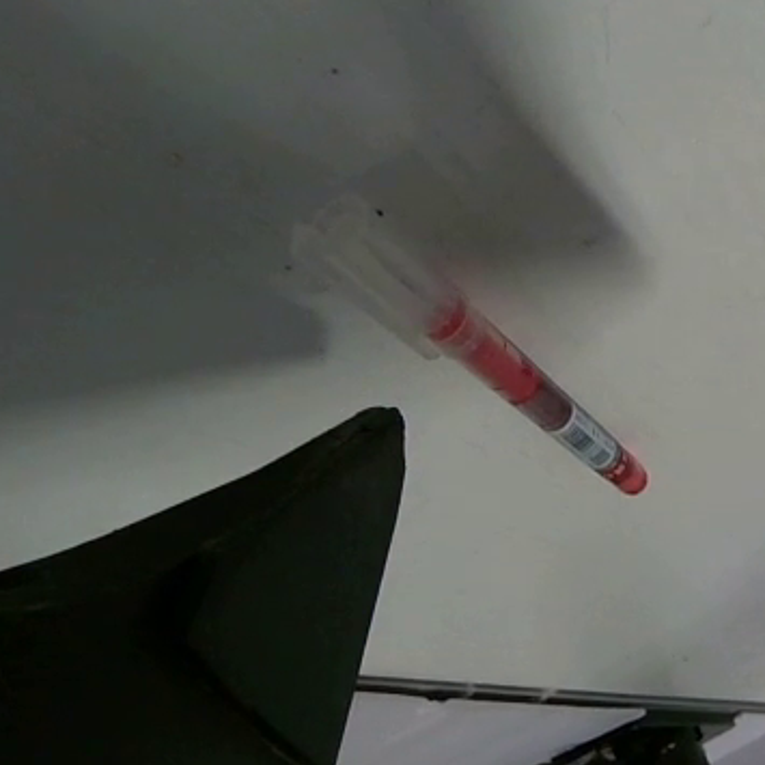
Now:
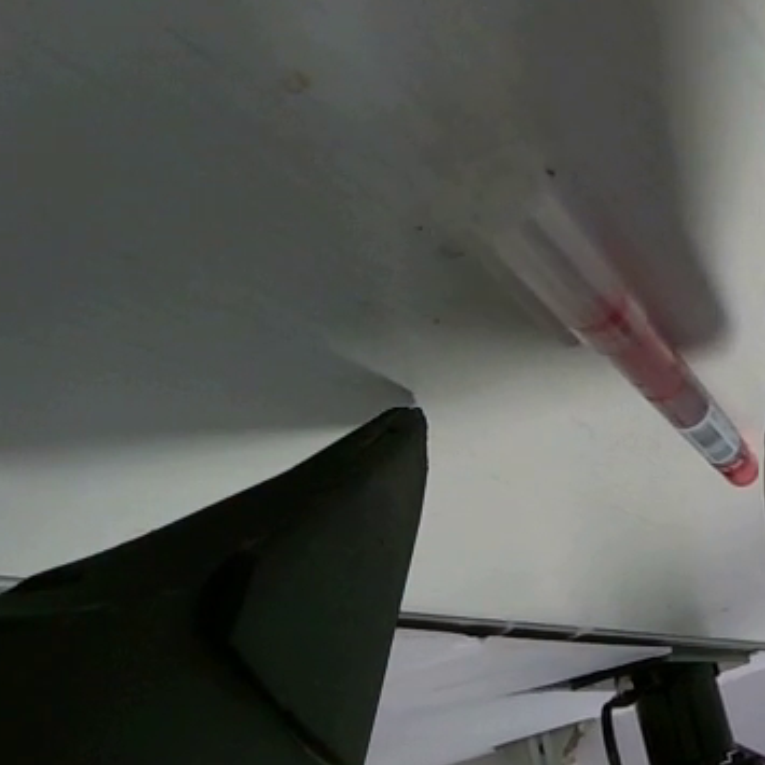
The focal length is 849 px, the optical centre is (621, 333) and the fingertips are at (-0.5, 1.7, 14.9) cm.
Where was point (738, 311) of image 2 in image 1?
[574, 325]
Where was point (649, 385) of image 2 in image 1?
[506, 388]
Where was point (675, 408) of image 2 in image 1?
[538, 410]
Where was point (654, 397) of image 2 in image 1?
[514, 400]
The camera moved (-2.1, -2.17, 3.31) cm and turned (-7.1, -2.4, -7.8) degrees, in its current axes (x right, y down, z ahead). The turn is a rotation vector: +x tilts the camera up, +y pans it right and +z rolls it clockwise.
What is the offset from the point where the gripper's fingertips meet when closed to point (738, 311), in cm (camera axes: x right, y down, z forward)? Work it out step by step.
Match in image 1: (574, 325)
Lens distortion: small
With the camera's turn undone = (574, 325) rotated by (7.1, 2.4, 7.8) degrees = (618, 216)
Parallax in x = 618 − 738 = -120 px
Pixels from centre = 618 − 621 = -3 px
Depth = (focal length × move right − pixels from centre × move ahead) ÷ parallax = (849 × (-2.1) − (-3) × 3.31) ÷ (-120) = (-1782.9 − (-9.93)) ÷ (-120) = -1772.97 ÷ (-120) = 14.8 cm
Right of the camera = (x − centre x) × depth ÷ focal length = (738 − 621) × 14.8 ÷ 849 = 2.0 cm
Down from the camera = (y − centre y) × depth ÷ focal length = (311 − 333) × 14.8 ÷ 849 = -0.4 cm
From the fingertips = (right, down, depth) − fingertips = (2.0, -0.4, 14.8) − (-0.5, 1.7, 14.9) = (2.5, -2.1, -0.1) cm
Would the fingertips close on that exact spot? no
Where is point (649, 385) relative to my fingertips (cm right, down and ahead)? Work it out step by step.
Match in image 1: (506, 388)
Lens distortion: small
With the camera's turn undone = (506, 388) rotated by (7.1, 2.4, 7.8) degrees = (543, 269)
Parallax in y = 269 − 385 = -116 px
Pixels from centre = 269 − 333 = -64 px
Depth = (focal length × move down − pixels from centre × move ahead) ÷ parallax = (849 × (-2.17) − (-64) × 3.31) ÷ (-116) = (-1842.33 − (-211.84)) ÷ (-116) = -1630.49 ÷ (-116) = 14.1 cm
Right of the camera = (x − centre x) × depth ÷ focal length = (649 − 621) × 14.1 ÷ 849 = 0.5 cm
Down from the camera = (y − centre y) × depth ÷ focal length = (385 − 333) × 14.1 ÷ 849 = 0.9 cm
From the fingertips = (right, down, depth) − fingertips = (0.5, 0.9, 14.1) − (-0.5, 1.7, 14.9) = (1.0, -0.8, -0.8) cm
Would the fingertips close on that exact spot? maybe
